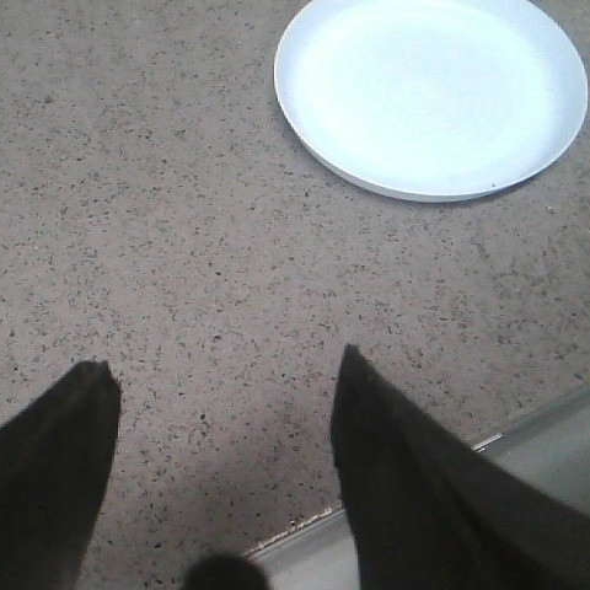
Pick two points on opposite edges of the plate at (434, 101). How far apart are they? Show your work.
Real span: about 17.8 cm
Edges: (279, 100), (586, 100)
Span in pixels = 586 - 279 = 307 px
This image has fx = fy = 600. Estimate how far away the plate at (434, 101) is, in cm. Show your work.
Distance from the camera = focal length * real span / span in pixels = 600 * 17.8 / 307 = 34.8 cm
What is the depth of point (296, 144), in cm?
37.0
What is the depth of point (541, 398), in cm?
29.1
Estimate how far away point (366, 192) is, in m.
0.35
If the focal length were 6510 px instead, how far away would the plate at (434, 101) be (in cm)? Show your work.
Distance from the camera = focal length * real span / span in pixels = 6510 * 17.8 / 307 = 377.5 cm
